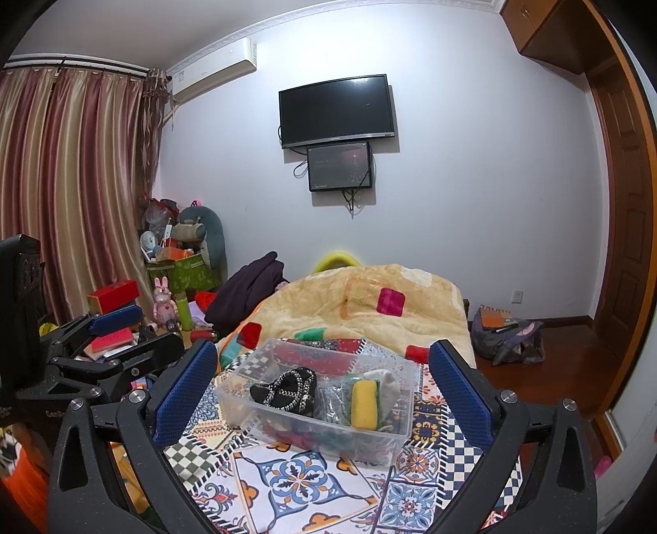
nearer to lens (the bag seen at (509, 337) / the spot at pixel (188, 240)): the bag seen at (509, 337)
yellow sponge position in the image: (364, 405)
